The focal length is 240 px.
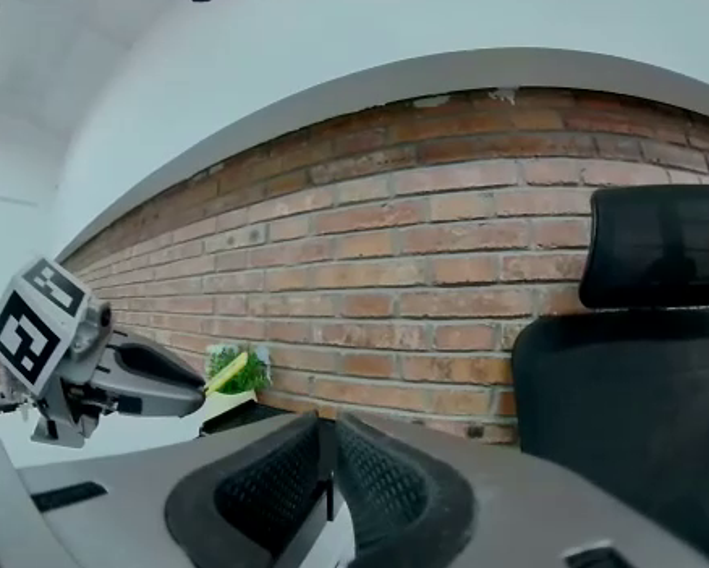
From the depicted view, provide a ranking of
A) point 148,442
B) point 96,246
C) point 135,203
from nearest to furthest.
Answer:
point 148,442, point 135,203, point 96,246

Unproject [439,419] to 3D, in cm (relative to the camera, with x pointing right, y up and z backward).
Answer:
(17.0, -26.0, -43.2)

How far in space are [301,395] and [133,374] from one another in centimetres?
42.5

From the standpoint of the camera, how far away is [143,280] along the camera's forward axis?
2.685ft

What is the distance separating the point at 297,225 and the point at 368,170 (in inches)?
8.07

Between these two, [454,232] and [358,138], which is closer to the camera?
[454,232]

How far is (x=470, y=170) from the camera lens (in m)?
0.443

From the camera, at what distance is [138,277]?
838 mm

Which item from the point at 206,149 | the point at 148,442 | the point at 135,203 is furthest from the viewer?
the point at 135,203

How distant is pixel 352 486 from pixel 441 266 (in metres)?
0.420

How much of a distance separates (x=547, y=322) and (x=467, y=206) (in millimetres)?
249

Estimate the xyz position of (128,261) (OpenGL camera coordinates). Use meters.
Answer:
(-1.078, 0.119, -0.887)

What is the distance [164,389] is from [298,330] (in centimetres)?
37.8

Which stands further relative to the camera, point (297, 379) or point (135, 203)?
point (135, 203)

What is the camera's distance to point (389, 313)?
477 millimetres

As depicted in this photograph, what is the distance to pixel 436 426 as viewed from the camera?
0.432 metres

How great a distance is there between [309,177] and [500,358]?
1.825 ft

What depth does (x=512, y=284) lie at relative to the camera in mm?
411

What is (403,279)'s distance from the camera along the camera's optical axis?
47.3cm

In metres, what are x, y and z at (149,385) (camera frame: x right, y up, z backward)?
(-0.172, -0.087, -0.155)

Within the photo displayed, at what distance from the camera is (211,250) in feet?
2.162

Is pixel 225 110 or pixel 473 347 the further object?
pixel 225 110

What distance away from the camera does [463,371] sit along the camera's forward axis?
0.426 meters
